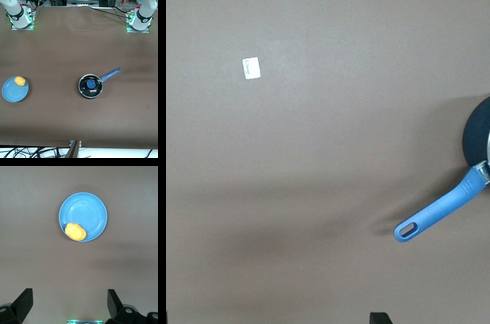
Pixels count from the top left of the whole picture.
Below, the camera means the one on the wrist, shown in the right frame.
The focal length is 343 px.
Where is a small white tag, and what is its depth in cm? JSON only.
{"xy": [252, 67], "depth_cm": 53.2}
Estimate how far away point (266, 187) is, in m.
0.575
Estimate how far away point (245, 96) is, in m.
0.541
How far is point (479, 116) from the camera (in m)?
0.527
